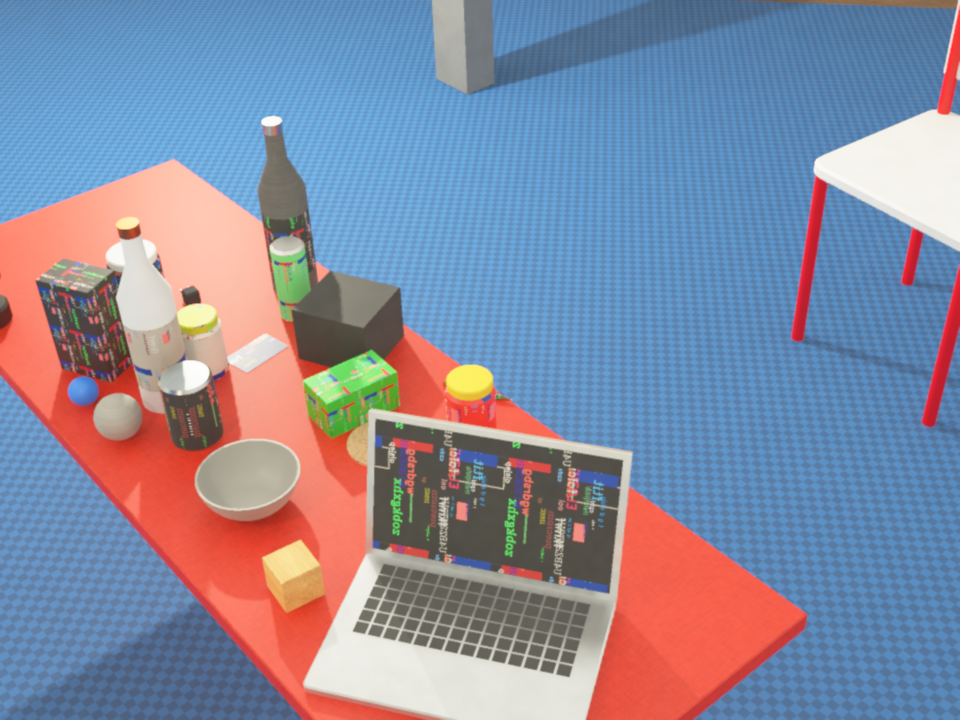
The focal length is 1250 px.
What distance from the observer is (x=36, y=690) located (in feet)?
7.160

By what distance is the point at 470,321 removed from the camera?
3012 mm

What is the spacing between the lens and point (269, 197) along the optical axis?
194.3 cm

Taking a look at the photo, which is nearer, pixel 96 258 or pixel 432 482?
pixel 432 482

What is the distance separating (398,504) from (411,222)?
1.924 m

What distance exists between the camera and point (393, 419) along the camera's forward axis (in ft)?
4.930

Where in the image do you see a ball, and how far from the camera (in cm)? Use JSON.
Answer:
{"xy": [118, 416], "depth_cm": 174.2}

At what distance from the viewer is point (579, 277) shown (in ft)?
10.324

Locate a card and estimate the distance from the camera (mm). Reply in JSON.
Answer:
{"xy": [256, 353], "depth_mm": 1936}

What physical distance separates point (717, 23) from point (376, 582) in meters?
3.327

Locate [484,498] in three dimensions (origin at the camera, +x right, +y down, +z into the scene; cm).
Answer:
(0.5, 16.7, 150.4)

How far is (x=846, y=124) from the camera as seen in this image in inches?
147.60

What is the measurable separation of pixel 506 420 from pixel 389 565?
32.5 centimetres

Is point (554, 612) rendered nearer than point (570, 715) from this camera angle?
No

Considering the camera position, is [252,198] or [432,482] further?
[252,198]

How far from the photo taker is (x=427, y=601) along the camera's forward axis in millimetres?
1510

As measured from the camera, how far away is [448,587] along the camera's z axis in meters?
1.529

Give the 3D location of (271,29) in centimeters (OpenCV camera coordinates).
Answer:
(-74.3, -117.8, 445.6)

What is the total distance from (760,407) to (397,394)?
1.173 m
